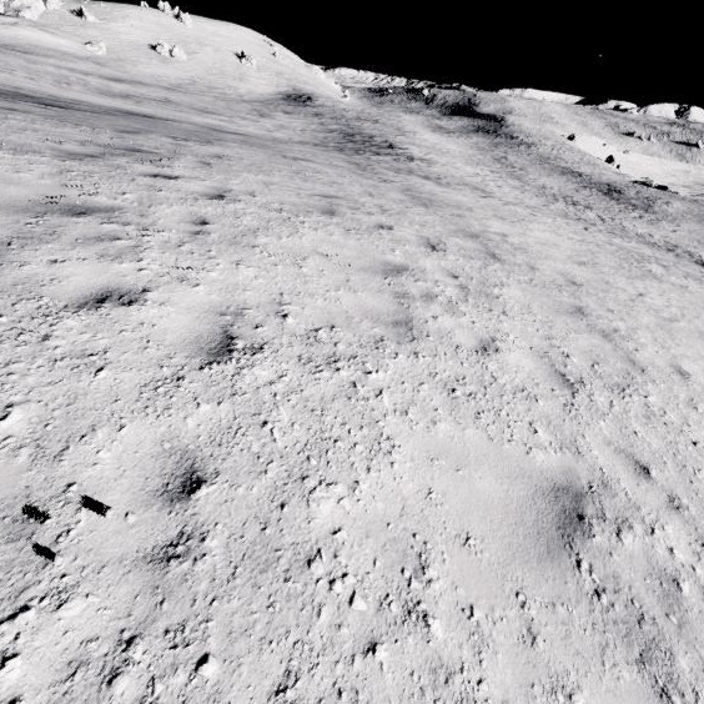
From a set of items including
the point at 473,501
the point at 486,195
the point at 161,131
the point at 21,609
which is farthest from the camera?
the point at 486,195

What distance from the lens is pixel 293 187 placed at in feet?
29.6

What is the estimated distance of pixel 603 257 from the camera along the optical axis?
50.2 ft

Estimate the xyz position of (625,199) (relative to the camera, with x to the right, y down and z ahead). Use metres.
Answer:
(40.66, -22.73, 58.55)

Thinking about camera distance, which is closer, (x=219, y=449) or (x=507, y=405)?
(x=219, y=449)

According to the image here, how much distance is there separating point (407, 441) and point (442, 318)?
2.55m

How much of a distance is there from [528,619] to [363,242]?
568 cm

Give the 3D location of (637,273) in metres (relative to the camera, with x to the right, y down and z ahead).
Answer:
(10.39, -2.85, 14.43)

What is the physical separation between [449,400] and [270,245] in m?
3.27

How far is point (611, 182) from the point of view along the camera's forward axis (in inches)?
2863

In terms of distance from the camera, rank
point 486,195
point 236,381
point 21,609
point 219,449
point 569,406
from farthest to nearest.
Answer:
point 486,195, point 569,406, point 236,381, point 219,449, point 21,609

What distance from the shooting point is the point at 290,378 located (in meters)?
3.40

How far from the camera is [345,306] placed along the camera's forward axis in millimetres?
4741

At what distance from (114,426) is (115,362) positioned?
2.04 feet

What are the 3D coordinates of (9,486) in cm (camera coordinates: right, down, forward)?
(-176, 69, 207)

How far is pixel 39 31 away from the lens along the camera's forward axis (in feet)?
250

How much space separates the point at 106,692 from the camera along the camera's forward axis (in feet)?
5.22

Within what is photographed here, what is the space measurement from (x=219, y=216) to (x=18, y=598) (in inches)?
200

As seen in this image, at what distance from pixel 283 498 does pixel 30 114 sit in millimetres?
10598

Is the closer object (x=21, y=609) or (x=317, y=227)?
(x=21, y=609)

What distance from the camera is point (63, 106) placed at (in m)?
14.1

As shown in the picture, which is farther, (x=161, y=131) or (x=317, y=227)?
(x=161, y=131)

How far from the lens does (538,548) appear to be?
9.14 ft
